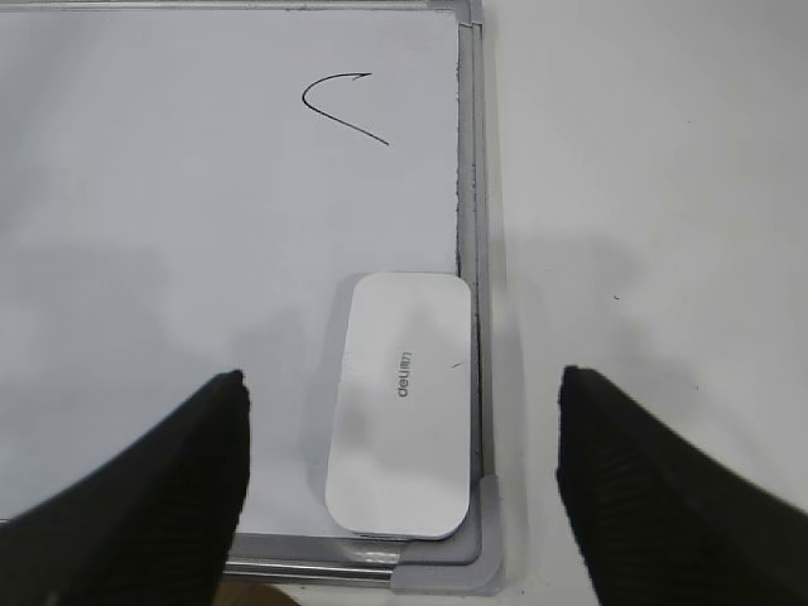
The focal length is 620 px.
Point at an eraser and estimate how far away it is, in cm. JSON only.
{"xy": [400, 407], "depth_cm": 27.9}
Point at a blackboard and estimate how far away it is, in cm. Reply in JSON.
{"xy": [467, 190], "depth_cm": 40.0}
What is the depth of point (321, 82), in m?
0.464
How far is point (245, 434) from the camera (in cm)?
11.8
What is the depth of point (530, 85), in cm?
46.3
